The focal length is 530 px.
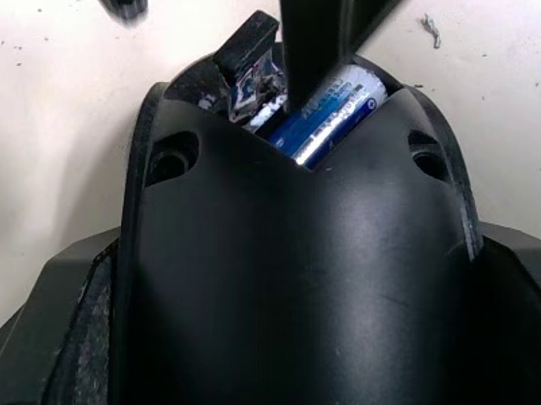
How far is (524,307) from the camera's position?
0.238ft

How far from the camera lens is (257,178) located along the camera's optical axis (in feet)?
0.274

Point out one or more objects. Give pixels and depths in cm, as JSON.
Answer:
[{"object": "blue-ended white battery", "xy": [329, 116], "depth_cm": 10.0}]

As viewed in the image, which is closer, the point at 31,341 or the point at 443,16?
the point at 31,341

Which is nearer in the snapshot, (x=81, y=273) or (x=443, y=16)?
(x=81, y=273)

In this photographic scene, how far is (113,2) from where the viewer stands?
82mm

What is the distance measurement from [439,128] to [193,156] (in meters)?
0.045

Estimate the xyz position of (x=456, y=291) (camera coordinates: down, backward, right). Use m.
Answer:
(0.013, -0.081, 0.028)

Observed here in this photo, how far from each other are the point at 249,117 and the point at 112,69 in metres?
0.042

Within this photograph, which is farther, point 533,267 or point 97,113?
point 97,113

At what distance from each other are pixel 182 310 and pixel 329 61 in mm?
45

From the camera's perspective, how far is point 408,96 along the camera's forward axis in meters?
0.098

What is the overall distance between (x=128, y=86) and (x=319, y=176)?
0.057 m

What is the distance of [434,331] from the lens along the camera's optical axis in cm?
7.7

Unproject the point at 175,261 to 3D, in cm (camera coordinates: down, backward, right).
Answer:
(0.9, -7.7, -1.4)

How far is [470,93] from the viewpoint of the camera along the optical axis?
5.24 inches

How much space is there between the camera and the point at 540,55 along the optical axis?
14.0 cm

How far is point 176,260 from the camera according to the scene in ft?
0.254
